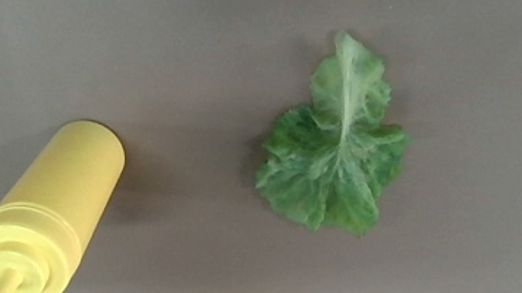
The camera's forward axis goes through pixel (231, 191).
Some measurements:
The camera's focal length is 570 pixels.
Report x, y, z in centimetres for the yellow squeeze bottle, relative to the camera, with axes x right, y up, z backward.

(-11.6, -3.4, -32.4)

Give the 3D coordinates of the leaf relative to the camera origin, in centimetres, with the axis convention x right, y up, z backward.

(8.2, 2.6, -45.5)

